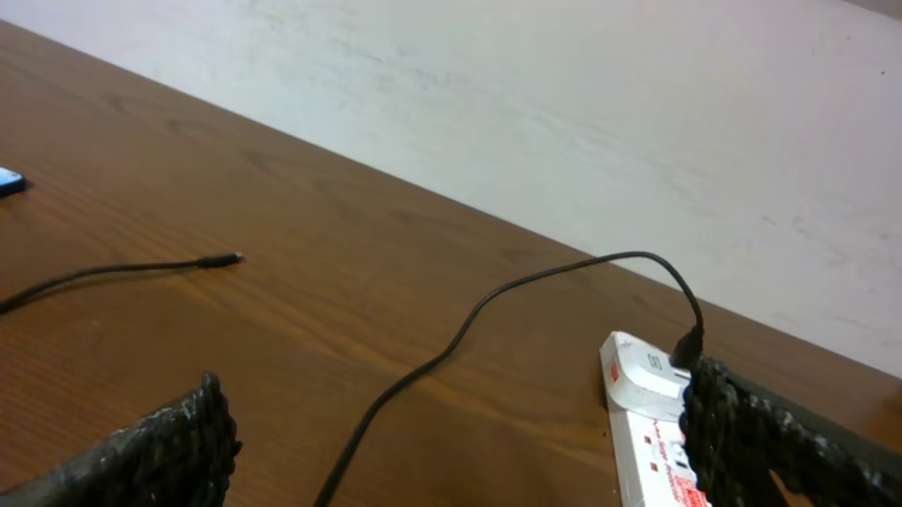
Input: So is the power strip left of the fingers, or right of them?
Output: right
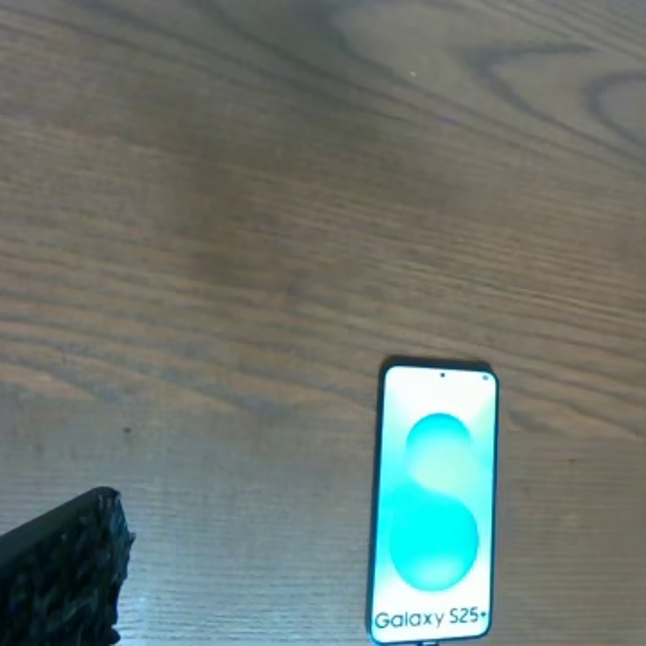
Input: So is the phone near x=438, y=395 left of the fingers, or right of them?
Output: right
